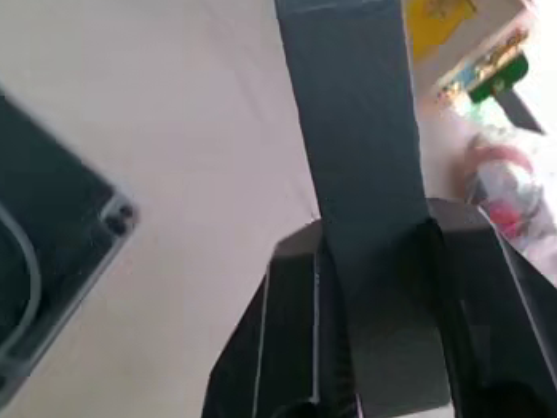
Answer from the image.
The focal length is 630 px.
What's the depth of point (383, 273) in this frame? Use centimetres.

Roughly 8.8 cm.

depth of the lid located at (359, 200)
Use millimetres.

Its depth is about 85 mm.

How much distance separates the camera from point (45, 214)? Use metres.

Depth: 0.189 m.

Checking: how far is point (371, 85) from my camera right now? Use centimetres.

8.1 cm, roughly.

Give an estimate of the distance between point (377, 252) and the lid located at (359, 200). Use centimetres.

My estimate is 0.8 cm.

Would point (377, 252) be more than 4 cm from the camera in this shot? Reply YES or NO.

YES.

